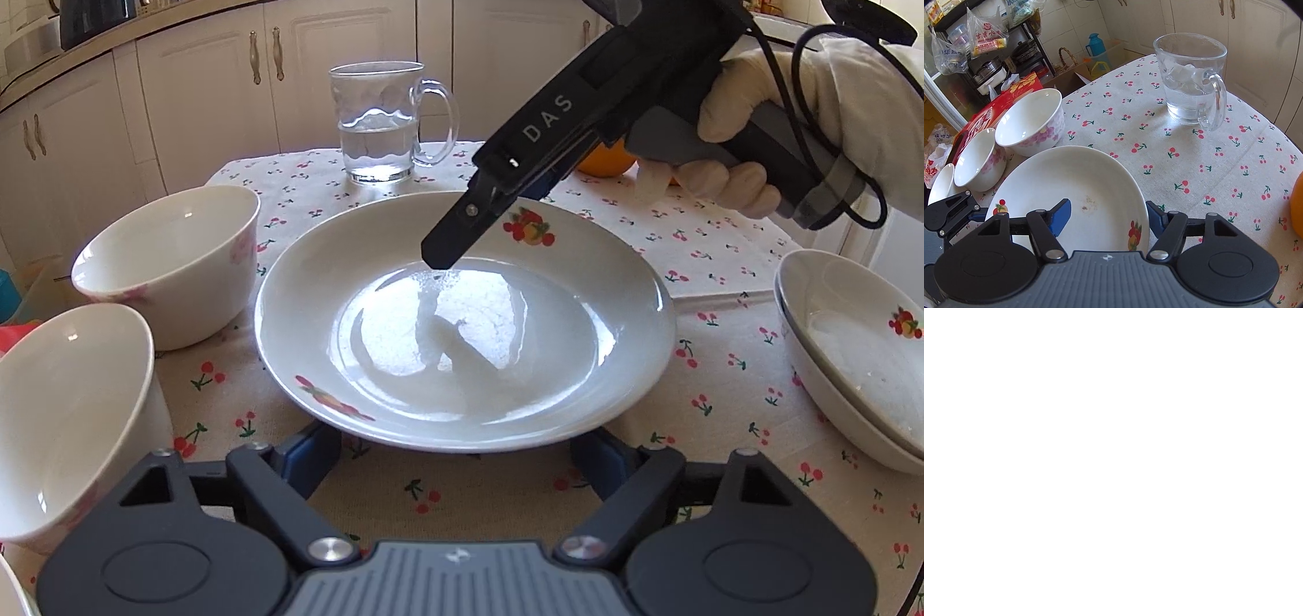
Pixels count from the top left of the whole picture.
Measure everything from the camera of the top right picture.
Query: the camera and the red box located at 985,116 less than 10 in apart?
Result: No.
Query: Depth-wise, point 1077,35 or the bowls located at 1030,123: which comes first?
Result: The bowls located at 1030,123 is closer to the camera.
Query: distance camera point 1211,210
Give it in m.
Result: 0.142 m from the camera.
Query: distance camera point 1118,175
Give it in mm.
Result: Close to 143 mm.
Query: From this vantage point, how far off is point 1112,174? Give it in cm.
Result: Looks like 14.8 cm.
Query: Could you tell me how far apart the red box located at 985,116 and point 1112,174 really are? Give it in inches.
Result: Around 21.1 in.
